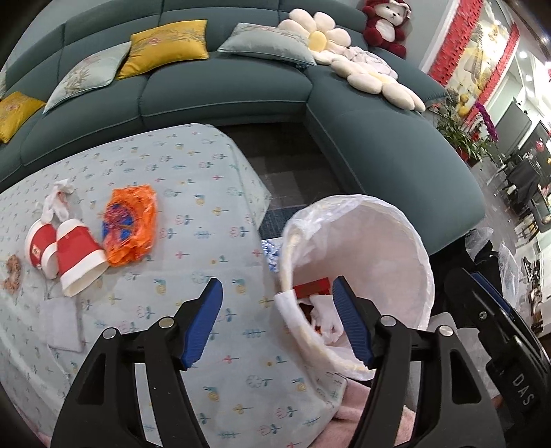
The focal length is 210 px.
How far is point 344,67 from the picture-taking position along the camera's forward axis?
29.18 inches

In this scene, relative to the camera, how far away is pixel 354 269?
0.405 meters

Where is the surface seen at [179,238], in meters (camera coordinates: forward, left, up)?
(0.255, 0.125, -0.018)

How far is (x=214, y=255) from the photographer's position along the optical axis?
0.253 metres

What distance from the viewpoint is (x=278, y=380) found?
7.32 inches

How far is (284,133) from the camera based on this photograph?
3.704 ft

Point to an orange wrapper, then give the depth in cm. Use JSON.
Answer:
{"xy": [131, 224], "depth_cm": 23.6}

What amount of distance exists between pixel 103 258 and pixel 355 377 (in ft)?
1.070

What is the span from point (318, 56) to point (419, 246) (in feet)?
3.778

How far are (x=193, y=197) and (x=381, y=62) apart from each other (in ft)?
4.900

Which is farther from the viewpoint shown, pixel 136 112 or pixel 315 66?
pixel 315 66

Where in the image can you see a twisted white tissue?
(59, 200)

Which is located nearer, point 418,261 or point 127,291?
point 127,291

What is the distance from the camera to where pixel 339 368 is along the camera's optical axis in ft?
0.587

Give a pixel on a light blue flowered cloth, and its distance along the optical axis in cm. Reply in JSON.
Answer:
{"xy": [193, 193], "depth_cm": 29.4}

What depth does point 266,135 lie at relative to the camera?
1093mm

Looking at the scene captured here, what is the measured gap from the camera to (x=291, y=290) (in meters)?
0.214

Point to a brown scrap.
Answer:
[12,272]

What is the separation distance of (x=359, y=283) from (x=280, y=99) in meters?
0.736

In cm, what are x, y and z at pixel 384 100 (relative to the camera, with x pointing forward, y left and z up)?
(71.1, -46.4, 53.0)

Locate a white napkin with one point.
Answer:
(62, 324)

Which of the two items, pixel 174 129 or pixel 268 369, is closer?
pixel 268 369

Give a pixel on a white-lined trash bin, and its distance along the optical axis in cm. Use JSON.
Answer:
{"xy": [389, 241], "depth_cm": 33.7}
